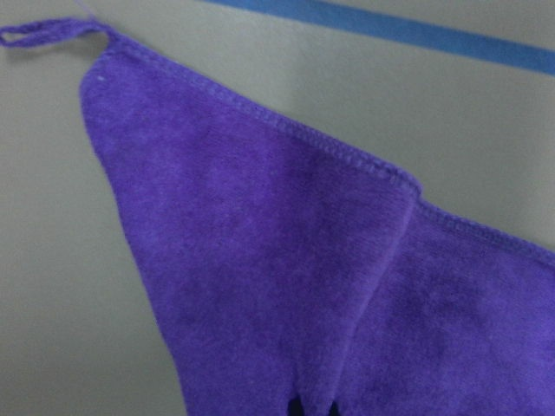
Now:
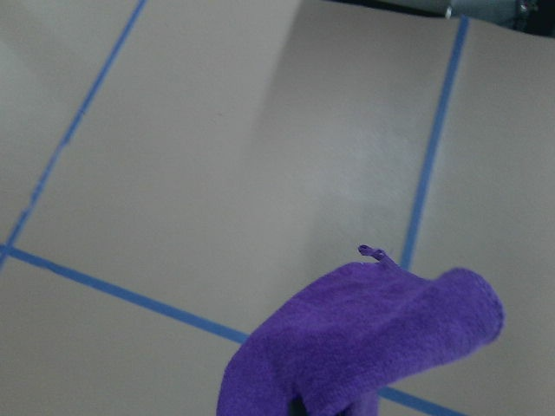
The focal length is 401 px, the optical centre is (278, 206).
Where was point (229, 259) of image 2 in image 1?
out of view
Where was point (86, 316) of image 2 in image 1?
out of view
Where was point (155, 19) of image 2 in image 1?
out of view
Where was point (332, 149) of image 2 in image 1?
out of view
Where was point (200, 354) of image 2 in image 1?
out of view
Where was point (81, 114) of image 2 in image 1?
out of view
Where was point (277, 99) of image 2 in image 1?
out of view
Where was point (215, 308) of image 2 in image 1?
out of view
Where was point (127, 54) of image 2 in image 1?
out of view
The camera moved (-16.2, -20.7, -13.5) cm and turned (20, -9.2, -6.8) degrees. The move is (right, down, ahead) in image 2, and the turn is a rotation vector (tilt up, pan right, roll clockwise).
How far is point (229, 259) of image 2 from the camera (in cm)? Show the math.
Match in image 1: out of view, so can't triangulate
Estimated depth ≈ 39.0 cm
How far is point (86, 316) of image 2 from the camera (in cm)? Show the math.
Match in image 1: out of view, so can't triangulate
Estimated depth ≈ 38.9 cm
